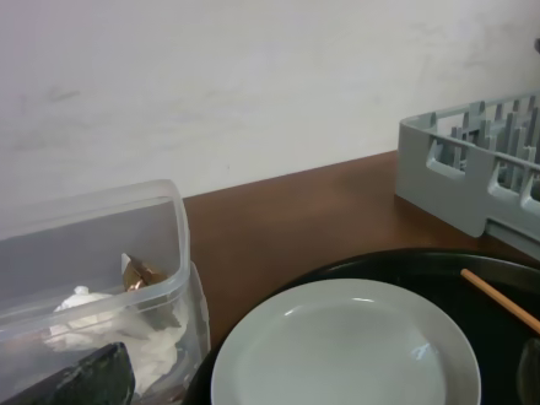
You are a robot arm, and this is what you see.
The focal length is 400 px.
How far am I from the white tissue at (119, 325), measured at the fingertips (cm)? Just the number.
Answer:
19.4
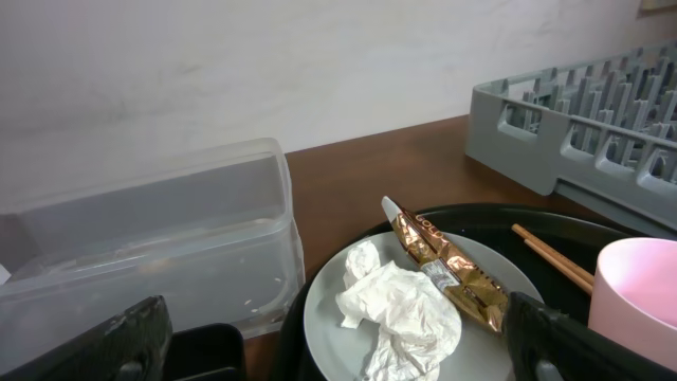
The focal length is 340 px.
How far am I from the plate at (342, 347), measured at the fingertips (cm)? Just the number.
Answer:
19.5
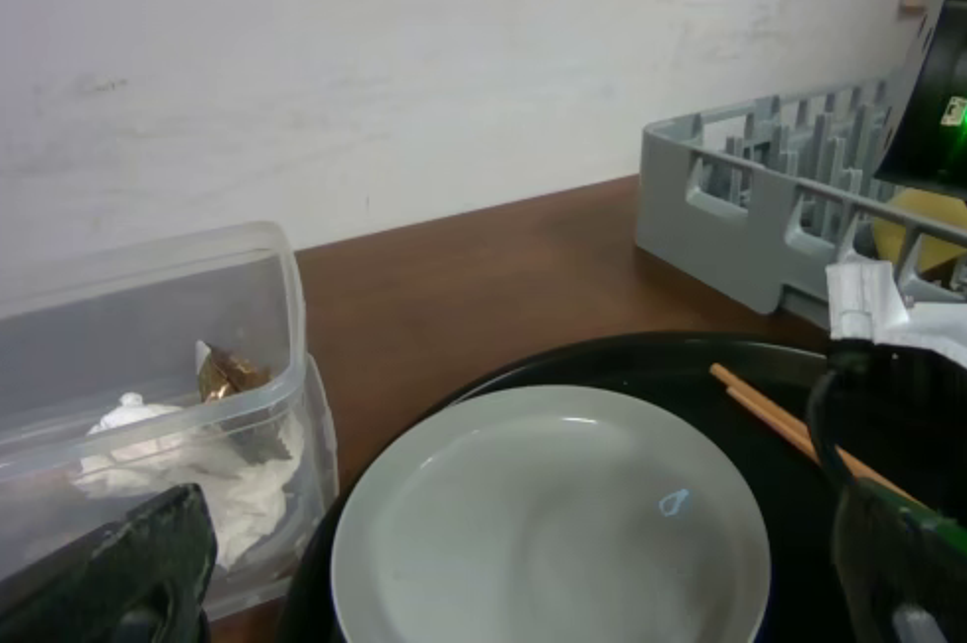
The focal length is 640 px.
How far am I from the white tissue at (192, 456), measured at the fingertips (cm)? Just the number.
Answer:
19.4
